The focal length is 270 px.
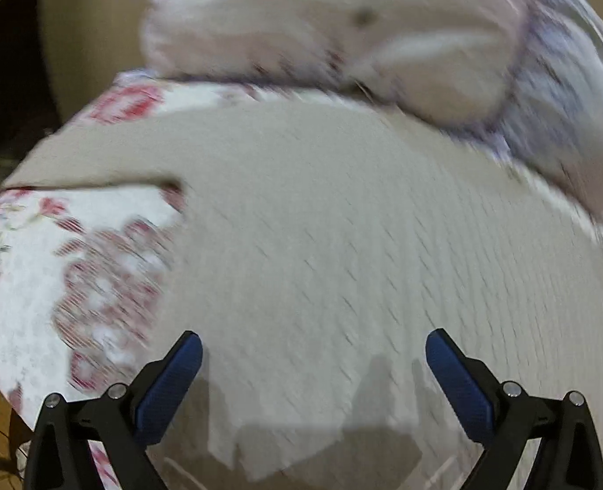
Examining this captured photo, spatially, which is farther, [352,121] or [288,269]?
[352,121]

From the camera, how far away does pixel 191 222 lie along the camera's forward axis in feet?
0.558

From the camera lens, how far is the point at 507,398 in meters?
0.053

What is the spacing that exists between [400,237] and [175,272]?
0.153 m

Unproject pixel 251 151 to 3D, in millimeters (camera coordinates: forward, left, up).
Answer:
(221, 44, 81)

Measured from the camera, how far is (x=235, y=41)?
0.879 feet

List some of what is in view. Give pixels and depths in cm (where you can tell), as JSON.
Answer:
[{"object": "floral bedspread", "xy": [52, 279]}, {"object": "pale beige ribbed garment", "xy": [316, 244], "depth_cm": 17.2}]

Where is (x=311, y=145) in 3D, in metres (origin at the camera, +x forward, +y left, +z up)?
(0.235, -0.008, 0.090)

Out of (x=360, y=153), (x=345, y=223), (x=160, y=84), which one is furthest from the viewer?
(x=160, y=84)

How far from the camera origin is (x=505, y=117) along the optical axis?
0.287 metres

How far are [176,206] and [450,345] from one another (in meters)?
0.191

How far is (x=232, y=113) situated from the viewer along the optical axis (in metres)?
0.257

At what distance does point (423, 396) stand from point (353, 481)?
0.201 ft

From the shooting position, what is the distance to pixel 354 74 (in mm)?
287

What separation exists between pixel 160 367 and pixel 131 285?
0.086 meters

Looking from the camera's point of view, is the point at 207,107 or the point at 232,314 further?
the point at 207,107

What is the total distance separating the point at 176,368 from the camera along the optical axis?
86mm

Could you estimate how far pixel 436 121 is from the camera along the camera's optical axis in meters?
0.305
